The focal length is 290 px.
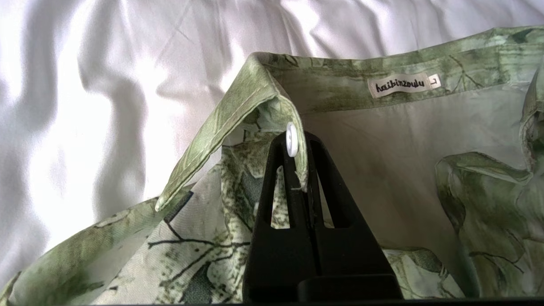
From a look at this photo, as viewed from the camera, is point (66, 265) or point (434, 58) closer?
point (66, 265)

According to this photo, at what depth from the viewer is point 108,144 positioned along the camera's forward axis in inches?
6.83

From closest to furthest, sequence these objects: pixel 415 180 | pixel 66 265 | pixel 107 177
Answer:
pixel 66 265, pixel 107 177, pixel 415 180

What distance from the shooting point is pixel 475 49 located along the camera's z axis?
228 millimetres

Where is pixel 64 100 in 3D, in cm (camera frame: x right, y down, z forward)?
(-12.7, -3.2, 17.5)

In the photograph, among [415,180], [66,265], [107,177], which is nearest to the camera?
[66,265]

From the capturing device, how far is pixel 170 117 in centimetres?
18.6

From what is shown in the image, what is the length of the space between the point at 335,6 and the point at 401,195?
0.156 metres

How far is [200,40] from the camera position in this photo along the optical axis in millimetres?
203

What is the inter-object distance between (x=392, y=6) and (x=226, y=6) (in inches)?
5.48

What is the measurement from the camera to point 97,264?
0.458 feet

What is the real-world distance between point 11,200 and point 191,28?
15.0 cm

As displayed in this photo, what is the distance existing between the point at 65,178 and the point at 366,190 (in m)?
0.183

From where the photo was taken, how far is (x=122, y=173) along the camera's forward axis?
0.171 m

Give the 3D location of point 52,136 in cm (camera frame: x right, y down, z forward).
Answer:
(-13.0, -1.0, 16.9)

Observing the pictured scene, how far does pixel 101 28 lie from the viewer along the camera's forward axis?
7.51 inches

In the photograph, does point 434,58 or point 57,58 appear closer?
point 57,58

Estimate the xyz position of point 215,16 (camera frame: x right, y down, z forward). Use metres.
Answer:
(-0.042, -0.099, 0.210)

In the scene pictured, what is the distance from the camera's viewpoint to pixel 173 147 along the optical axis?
18.1 centimetres

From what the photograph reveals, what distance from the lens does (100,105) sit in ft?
0.586

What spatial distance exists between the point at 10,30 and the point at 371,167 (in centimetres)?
24.7

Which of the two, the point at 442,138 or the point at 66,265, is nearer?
the point at 66,265

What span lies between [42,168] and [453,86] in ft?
0.926
